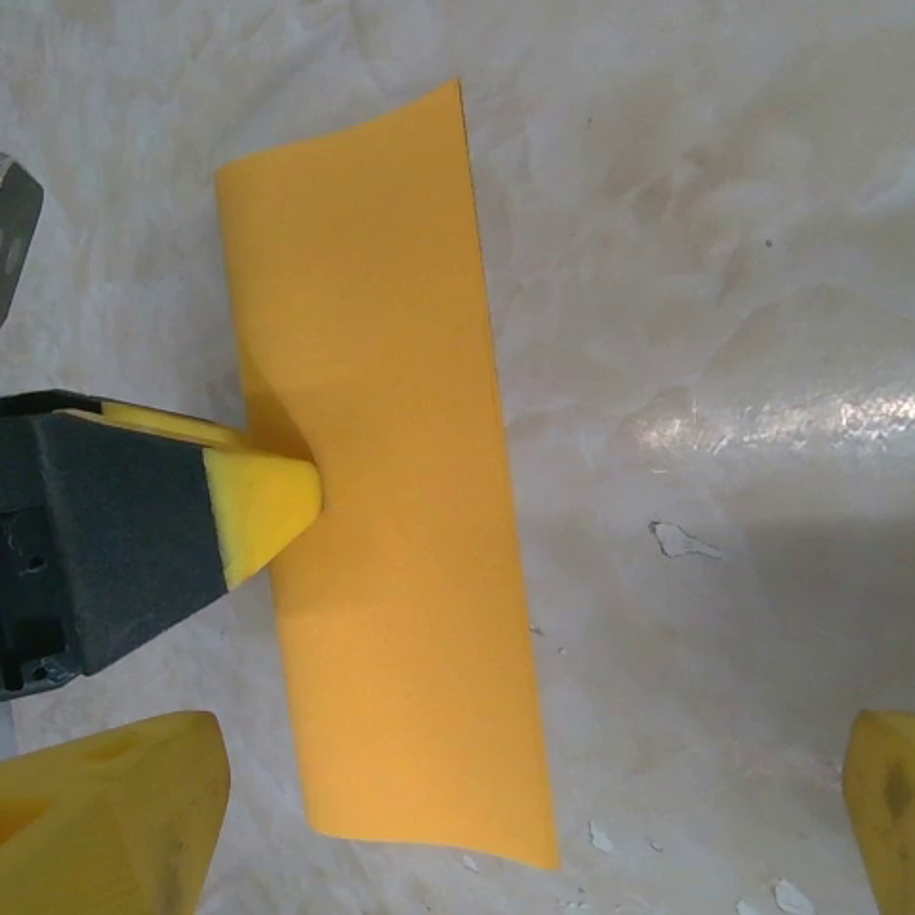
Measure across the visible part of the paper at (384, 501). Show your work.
Actual size: about 19.9 cm
Edge pixels: (337, 134), (429, 840)
Size in the image = sqrt((429 - 337)^2 + (840 - 134)^2) = 712 px
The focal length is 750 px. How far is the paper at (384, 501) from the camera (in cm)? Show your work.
Distance from the camera = focal length * actual size / size in the image = 750 * 19.9 / 712 = 21.0 cm
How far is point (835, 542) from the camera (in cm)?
13.0
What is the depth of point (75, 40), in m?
0.340
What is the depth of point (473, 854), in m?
0.211
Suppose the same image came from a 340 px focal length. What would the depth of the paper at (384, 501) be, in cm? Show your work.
Distance from the camera = focal length * actual size / size in the image = 340 * 19.9 / 712 = 9.5 cm
